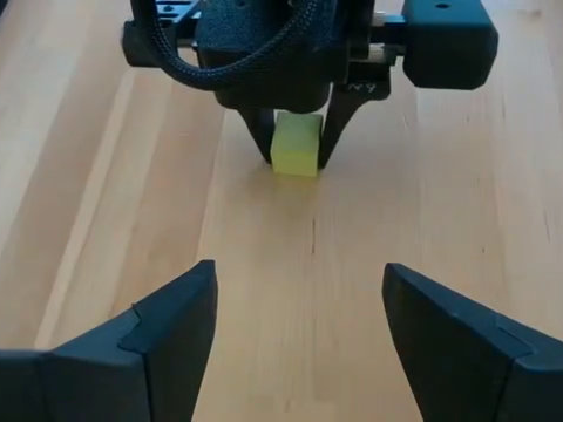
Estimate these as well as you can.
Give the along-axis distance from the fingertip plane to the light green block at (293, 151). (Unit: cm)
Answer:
Roughly 14.3 centimetres
